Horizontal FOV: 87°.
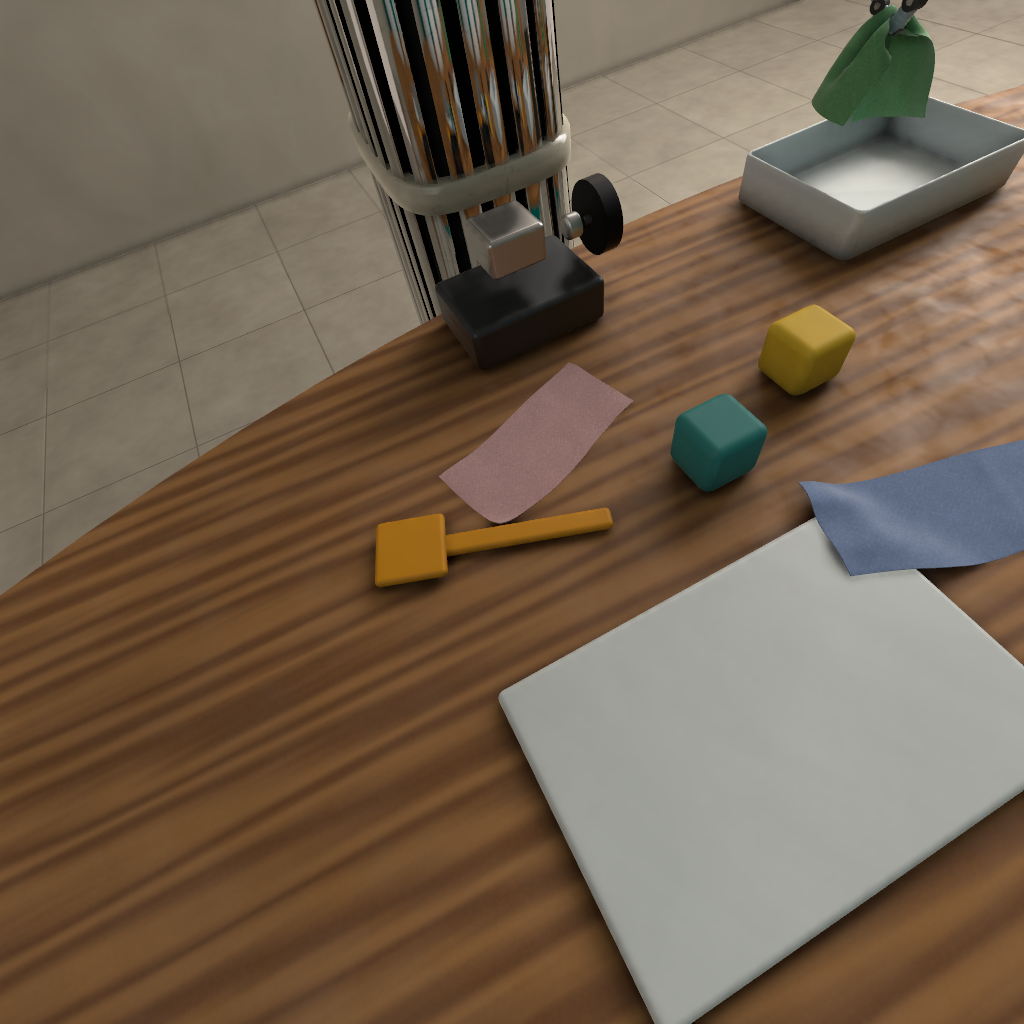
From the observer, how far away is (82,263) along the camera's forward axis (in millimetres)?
2275

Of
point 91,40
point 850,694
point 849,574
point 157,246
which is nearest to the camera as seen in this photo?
point 850,694

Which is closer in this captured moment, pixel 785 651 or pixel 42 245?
pixel 785 651

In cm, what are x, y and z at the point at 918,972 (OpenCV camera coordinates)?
(19.2, 21.8, 25.5)

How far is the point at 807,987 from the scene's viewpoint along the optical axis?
25.7 cm

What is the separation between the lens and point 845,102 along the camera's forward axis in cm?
49.7

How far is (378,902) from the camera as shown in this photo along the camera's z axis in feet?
0.98

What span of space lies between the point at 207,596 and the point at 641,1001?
1.256ft

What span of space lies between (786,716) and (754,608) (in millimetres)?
67

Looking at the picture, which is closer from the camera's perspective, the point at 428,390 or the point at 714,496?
the point at 714,496

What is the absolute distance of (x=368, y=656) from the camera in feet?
1.24

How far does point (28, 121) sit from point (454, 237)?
2270 millimetres

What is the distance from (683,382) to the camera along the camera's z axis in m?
0.48

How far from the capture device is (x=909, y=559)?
0.35m

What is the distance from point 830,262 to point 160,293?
237.2 centimetres

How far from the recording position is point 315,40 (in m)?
2.10

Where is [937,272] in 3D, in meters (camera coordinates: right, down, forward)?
(0.405, -0.228, 0.513)

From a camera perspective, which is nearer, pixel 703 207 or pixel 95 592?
pixel 95 592

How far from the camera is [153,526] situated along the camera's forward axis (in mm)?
470

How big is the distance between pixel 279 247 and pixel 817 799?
2.50m

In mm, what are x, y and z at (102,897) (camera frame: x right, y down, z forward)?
(-242, 227, 318)

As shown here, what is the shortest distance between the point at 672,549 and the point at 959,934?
0.24 meters

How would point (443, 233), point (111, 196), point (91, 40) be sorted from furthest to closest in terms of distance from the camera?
point (111, 196)
point (91, 40)
point (443, 233)
